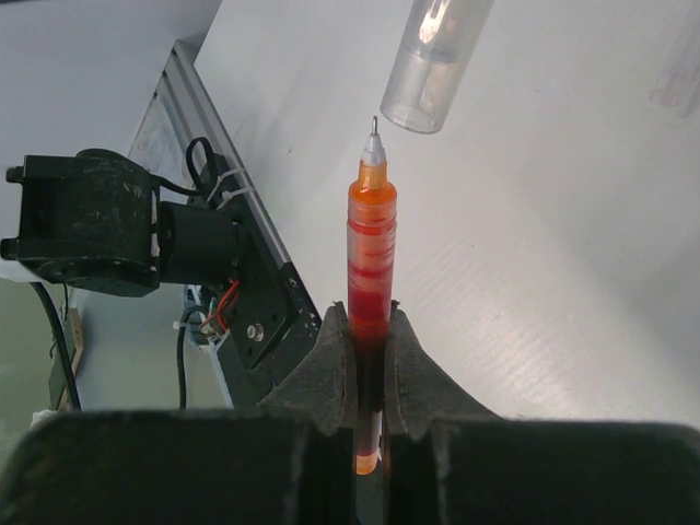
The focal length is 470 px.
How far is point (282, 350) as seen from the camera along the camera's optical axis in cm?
34.5

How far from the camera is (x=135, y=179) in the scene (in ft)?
1.043

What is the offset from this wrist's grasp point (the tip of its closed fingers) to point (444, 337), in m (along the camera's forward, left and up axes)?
(0.099, -0.043, -0.023)

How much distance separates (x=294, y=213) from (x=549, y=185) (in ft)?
0.649

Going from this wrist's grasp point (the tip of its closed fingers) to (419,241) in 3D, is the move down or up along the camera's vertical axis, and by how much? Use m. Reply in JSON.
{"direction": "up", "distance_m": 0.029}

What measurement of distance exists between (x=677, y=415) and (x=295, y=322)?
0.235 m

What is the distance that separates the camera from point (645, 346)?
0.177 m

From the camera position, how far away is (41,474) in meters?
0.033

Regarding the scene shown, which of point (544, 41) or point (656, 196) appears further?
point (544, 41)

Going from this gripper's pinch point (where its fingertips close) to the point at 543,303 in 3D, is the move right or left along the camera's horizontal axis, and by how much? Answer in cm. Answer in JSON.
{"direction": "right", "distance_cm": 8.1}

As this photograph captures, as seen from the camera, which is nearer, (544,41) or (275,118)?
(544,41)

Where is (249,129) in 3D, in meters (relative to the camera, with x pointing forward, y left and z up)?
(0.423, 0.088, 0.118)

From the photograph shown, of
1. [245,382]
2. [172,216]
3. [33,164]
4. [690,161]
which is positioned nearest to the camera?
[690,161]

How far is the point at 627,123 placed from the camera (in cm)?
19.0

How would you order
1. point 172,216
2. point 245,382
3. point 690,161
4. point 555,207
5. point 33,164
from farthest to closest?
point 245,382 > point 172,216 > point 33,164 > point 555,207 > point 690,161

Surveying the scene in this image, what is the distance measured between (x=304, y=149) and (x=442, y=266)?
16.1cm

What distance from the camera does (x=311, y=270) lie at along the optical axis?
337mm

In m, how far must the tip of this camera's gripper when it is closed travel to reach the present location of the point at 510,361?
0.102

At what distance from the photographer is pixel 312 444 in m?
0.036

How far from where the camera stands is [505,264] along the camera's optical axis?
226 millimetres

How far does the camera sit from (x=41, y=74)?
1.757 feet

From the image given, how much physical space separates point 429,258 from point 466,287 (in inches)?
1.16

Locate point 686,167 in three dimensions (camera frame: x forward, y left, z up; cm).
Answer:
(17.3, -13.0, 3.7)

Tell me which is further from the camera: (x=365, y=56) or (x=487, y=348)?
(x=365, y=56)

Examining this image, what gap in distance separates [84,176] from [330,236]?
15.8 centimetres

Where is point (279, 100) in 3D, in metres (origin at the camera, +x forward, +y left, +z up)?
(0.392, 0.057, 0.134)

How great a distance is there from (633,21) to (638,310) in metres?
0.123
